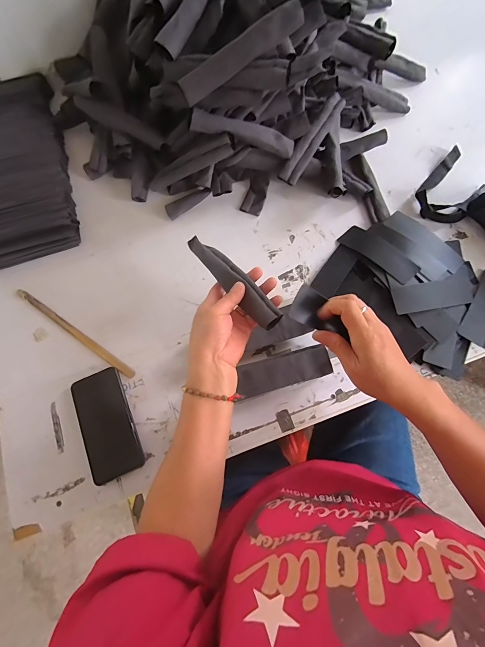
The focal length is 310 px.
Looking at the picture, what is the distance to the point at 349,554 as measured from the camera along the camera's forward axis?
24.9 centimetres

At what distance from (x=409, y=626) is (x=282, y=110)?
2.219 ft

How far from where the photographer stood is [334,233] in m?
0.60

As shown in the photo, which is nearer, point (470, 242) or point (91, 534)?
point (470, 242)

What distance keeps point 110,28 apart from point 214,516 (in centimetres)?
77.9

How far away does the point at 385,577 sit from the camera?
229 millimetres

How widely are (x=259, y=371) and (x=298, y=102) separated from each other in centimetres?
49.5

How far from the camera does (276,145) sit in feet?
1.79

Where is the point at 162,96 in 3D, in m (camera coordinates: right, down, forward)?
(-0.129, -0.363, 0.503)

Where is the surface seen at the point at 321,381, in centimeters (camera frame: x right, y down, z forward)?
(13.0, 9.6, 51.7)

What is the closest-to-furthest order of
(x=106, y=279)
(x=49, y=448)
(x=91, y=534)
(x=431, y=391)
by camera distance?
1. (x=431, y=391)
2. (x=49, y=448)
3. (x=106, y=279)
4. (x=91, y=534)

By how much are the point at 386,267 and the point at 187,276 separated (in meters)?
0.35

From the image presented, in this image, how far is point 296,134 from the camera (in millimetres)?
564

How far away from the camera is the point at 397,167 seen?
2.057 ft

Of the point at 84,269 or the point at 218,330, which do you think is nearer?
the point at 218,330

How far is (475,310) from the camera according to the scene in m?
0.54

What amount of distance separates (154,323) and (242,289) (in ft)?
0.72

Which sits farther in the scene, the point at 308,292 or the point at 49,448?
the point at 49,448

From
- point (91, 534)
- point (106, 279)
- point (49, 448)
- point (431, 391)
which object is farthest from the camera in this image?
point (91, 534)

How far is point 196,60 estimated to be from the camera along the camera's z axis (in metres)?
0.46

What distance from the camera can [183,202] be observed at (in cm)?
60.0

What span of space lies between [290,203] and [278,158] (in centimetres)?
8.5

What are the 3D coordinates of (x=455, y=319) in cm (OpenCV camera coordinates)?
(35.7, -0.7, 52.4)
